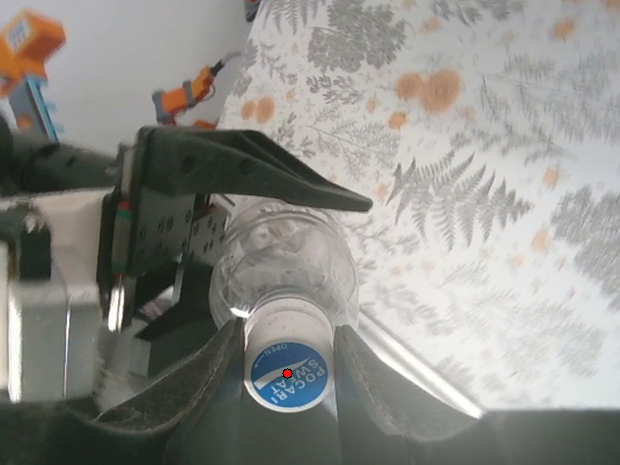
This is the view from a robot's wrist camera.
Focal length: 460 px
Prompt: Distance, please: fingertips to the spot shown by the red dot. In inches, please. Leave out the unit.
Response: 0.7

